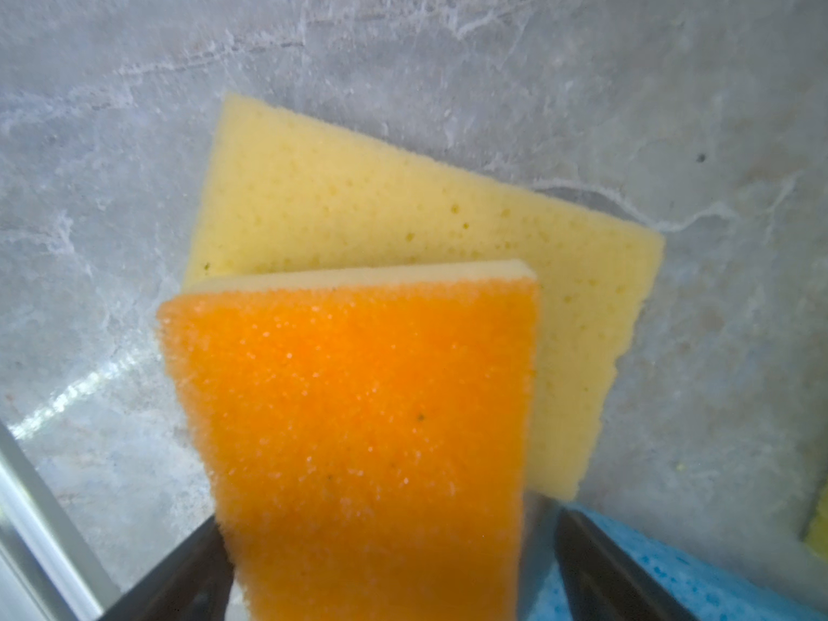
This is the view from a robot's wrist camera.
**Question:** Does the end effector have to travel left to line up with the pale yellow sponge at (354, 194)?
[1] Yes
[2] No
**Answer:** [1] Yes

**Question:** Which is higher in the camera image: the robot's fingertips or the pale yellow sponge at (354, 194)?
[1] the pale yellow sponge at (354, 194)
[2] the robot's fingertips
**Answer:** [1] the pale yellow sponge at (354, 194)

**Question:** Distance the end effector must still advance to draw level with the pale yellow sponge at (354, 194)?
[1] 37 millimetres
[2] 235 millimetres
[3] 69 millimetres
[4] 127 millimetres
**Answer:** [1] 37 millimetres

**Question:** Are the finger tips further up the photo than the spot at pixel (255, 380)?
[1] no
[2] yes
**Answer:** [1] no

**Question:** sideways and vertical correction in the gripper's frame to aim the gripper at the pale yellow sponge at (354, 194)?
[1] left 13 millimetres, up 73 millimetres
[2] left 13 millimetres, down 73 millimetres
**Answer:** [1] left 13 millimetres, up 73 millimetres

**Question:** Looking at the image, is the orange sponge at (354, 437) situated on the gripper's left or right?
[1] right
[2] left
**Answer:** [2] left

